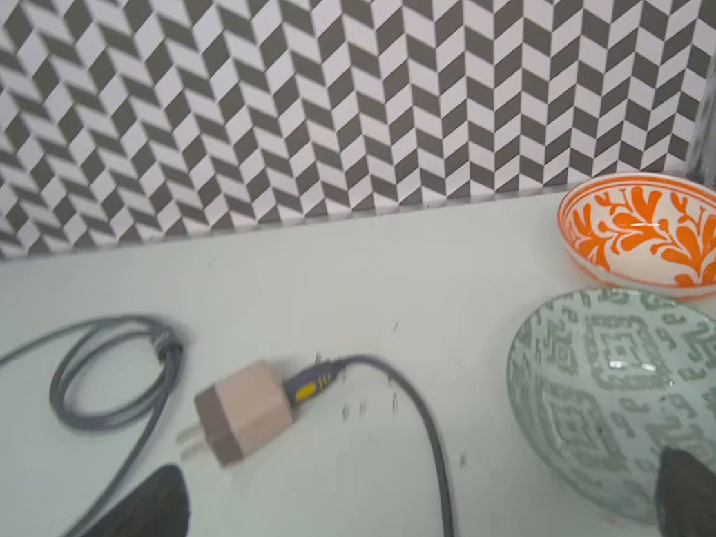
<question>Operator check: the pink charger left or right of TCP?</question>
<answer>Left</answer>
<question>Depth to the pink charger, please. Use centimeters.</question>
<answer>26.8 centimetres</answer>
